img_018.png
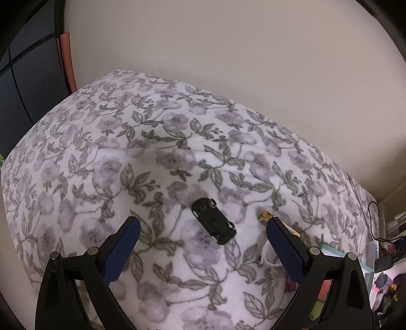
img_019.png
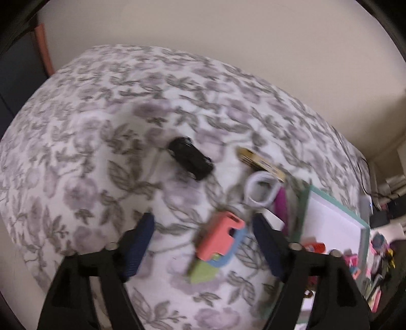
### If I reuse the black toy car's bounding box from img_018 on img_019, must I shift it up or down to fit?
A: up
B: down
A

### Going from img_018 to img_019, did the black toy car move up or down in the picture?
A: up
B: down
A

